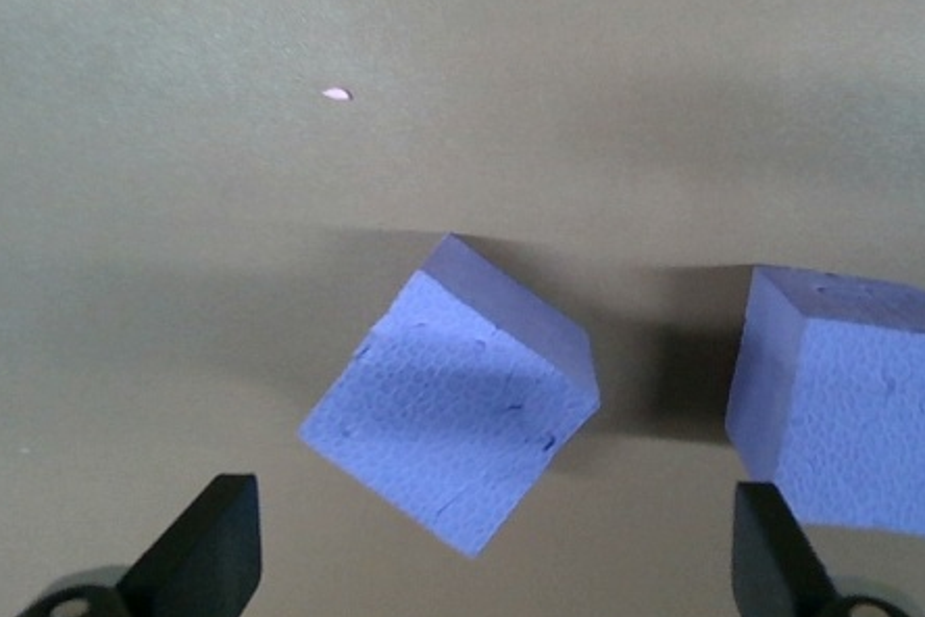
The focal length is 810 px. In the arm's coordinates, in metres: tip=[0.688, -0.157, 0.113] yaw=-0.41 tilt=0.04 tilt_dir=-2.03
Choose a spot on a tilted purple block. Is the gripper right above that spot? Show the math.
Tilted purple block: at (455, 395)
Where the gripper would land: (510, 420)
Error right in the picture ≈ -0.015 m
Error up in the picture ≈ 0.008 m
Picture right, in the arm's axes = (cos(yaw), sin(yaw)) = (cos(-0.41), sin(-0.41)) = (0.917, -0.399)
Picture up, in the arm's axes = (-sin(yaw), cos(yaw)) = (0.399, 0.917)
Move = error right · picture right + error up · picture up = -0.015 · (0.917, -0.399) + 0.008 · (0.399, 0.917) = (-0.011, 0.013) m
Goal = tip + move = (0.688, -0.157) + (-0.011, 0.013) = (0.677, -0.144) m
Distance to move = √((-0.011)² + 0.013²) = 0.017 m
Lined up (within 0.02 m)? 0.017 < 0.02, so yes
